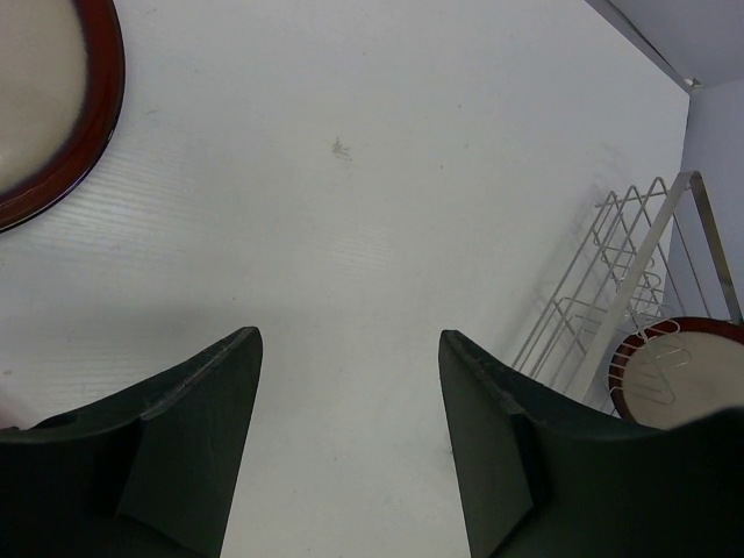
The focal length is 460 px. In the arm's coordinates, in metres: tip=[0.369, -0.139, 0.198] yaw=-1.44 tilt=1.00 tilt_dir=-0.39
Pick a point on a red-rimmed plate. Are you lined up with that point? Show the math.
Red-rimmed plate: pixel (61, 45)
Where the gripper would land if lowered vertically: (189, 298)
Gap right in the picture ≈ -0.066 m
Gap up in the picture ≈ 0.137 m
Picture right, in the arm's axes = (cos(yaw), sin(yaw)) = (cos(-1.44), sin(-1.44)) = (0.130, -0.991)
Picture up, in the arm's axes = (-sin(yaw), cos(yaw)) = (0.991, 0.130)
Move = gap right × picture right + gap up × picture up = -0.066 × (0.130, -0.991) + 0.137 × (0.991, 0.130) = (0.127, 0.083) m
Target = tip + move = (0.369, -0.139) + (0.127, 0.083) = (0.496, -0.056) m
Distance to move = √(0.127² + 0.083²) = 0.152 m
Lined up (within 0.02 m)? 0.152 ≥ 0.02, so no
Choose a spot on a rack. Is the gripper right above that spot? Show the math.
Rack: pixel (621, 293)
Where the gripper would land if lowered vertically: (189, 298)
Gap right in the picture ≈ 0.353 m
Gap up in the picture ≈ -0.005 m
Picture right, in the arm's axes = (cos(yaw), sin(yaw)) = (cos(-1.44), sin(-1.44)) = (0.130, -0.991)
Picture up, in the arm's axes = (-sin(yaw), cos(yaw)) = (0.991, 0.130)
Move = gap right × picture right + gap up × picture up = 0.353 × (0.130, -0.991) + (-0.005) × (0.991, 0.130) = (0.041, -0.350) m
Target = tip + move = (0.369, -0.139) + (0.041, -0.350) = (0.410, -0.489) m
Distance to move = √(0.041² + (-0.350)²) = 0.352 m
Lined up (within 0.02 m)? 0.352 ≥ 0.02, so no
